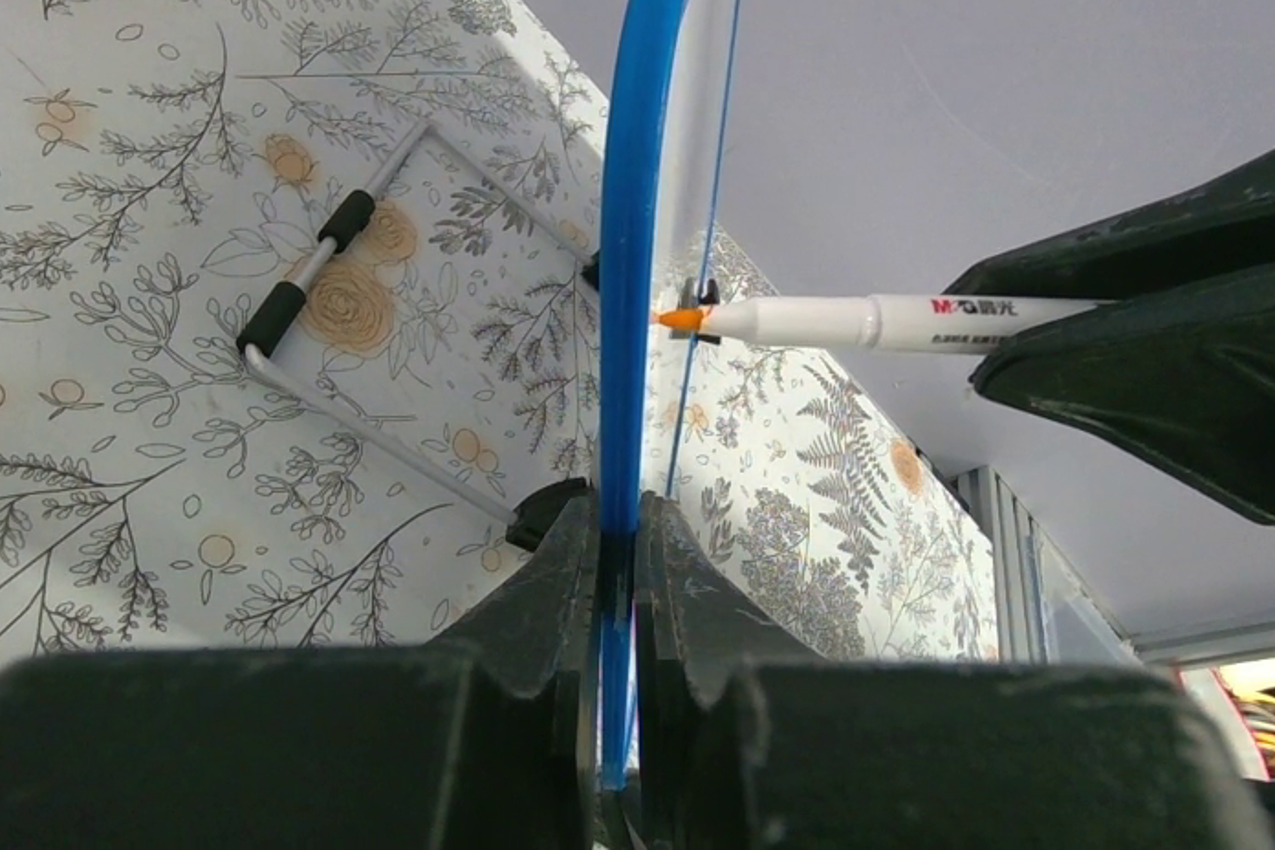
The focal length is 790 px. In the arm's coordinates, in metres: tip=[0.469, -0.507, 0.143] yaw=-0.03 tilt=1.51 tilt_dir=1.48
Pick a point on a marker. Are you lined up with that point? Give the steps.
Marker: at (896, 323)
Going straight down, the gripper lands at: (334, 664)
Offset right in the image ≈ 0.008 m
Offset up in the image ≈ 0.016 m
Image right, in the arm's axes = (cos(yaw), sin(yaw)) = (cos(-0.03), sin(-0.03)) = (1.000, -0.030)
Image up, in the arm's axes = (-sin(yaw), cos(yaw)) = (0.030, 1.000)
Move = offset right × image right + offset up × image up = 0.008 × (1.000, -0.030) + 0.016 × (0.030, 1.000) = (0.008, 0.016) m
New position = tip + move = (0.469, -0.507) + (0.008, 0.016) = (0.477, -0.491) m
Length of the move = √(0.008² + 0.016²) = 0.018 m
Lined up (within 0.02 m)? 0.018 < 0.02, so yes
